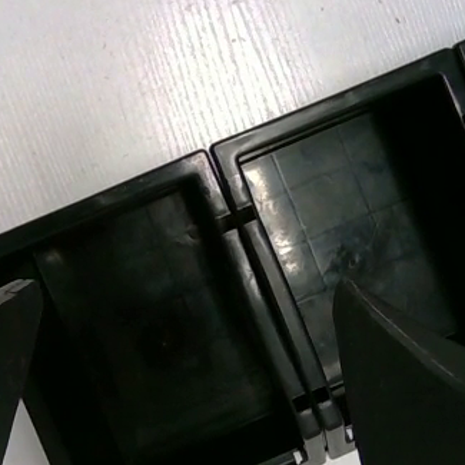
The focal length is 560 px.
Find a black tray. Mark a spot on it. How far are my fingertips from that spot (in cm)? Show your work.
Where the fingertips would meet: at (185, 296), depth ≈ 14.9 cm
Black tray: at (169, 404), depth ≈ 33.0 cm
Ahead = object depth - fingertip depth = 33.0 - 14.9 = 18.1 cm
Right of the fingertips ≈ -1.7 cm
Down from the fingertips ≈ 8.3 cm
Distance = √(ahead² + right² + down²) = √(18.1² + (-1.7)² + 8.3²) = 20.0 cm
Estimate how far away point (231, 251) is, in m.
0.251
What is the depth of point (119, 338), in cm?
32.7
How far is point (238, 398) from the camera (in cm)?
33.1
